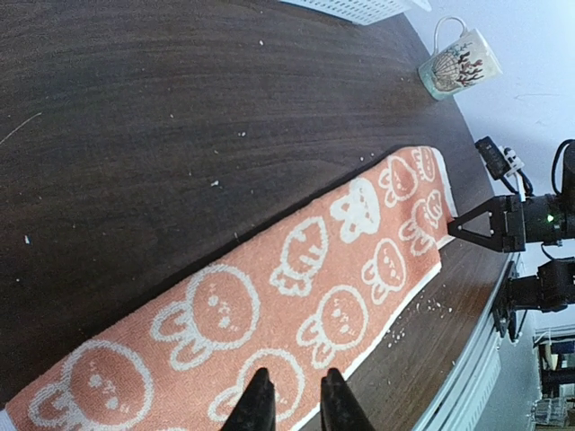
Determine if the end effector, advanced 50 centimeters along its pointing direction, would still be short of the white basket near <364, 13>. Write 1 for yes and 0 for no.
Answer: 0
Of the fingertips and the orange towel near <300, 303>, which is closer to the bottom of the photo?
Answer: the fingertips
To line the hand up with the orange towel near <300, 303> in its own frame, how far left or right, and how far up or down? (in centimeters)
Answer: right by 0.1 centimeters, then down by 4.5 centimeters
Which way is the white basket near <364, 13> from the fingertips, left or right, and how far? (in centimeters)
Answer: right by 9.1 centimeters
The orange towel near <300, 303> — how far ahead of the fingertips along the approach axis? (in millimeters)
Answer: 98 millimeters
